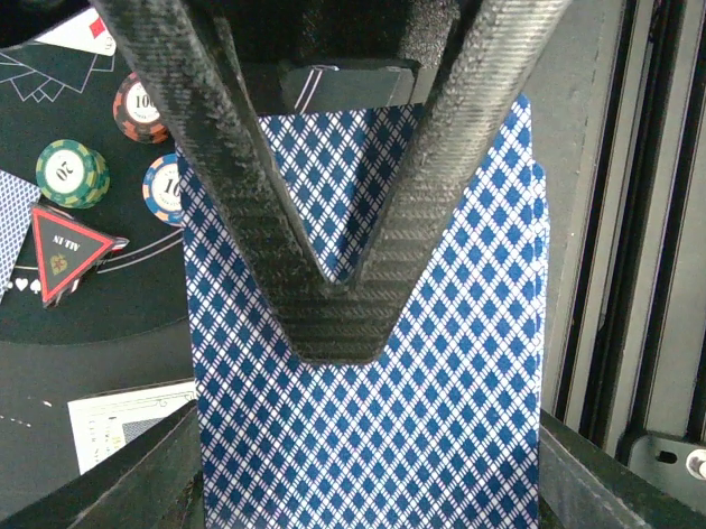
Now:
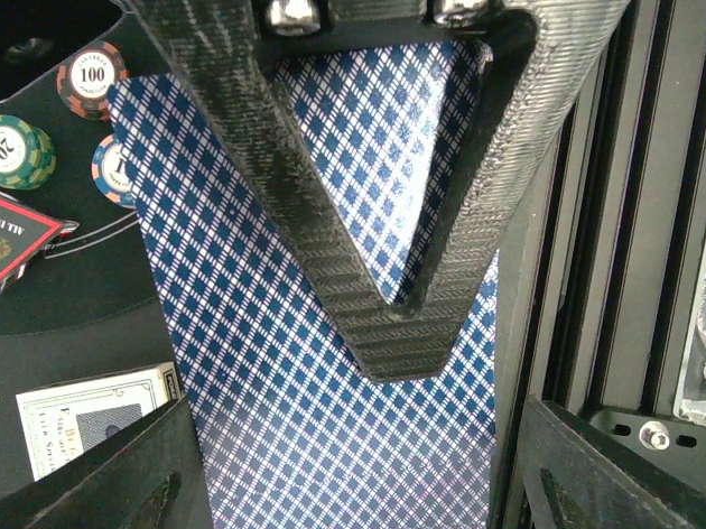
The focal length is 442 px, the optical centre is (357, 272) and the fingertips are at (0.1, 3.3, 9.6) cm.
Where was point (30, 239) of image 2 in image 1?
[85, 255]
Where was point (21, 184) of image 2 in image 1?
[78, 203]
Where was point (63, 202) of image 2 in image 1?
[115, 220]
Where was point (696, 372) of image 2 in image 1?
out of view
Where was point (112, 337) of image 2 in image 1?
[157, 350]
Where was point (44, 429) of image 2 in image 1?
[92, 436]
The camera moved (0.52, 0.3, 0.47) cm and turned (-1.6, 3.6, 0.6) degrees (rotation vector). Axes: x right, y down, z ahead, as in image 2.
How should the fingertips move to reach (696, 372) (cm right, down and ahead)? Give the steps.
In image 1: out of view, so can't triangulate
Depth by eye ≈ 24.4 cm
Right of the camera ≈ 19.0 cm
Down from the camera ≈ 5.7 cm
From the fingertips = (right, down, depth) - fingertips = (19.0, 5.7, 24.4) - (0.1, 3.3, 9.6) = (18.9, 2.4, 14.8) cm
Between the fingers? no
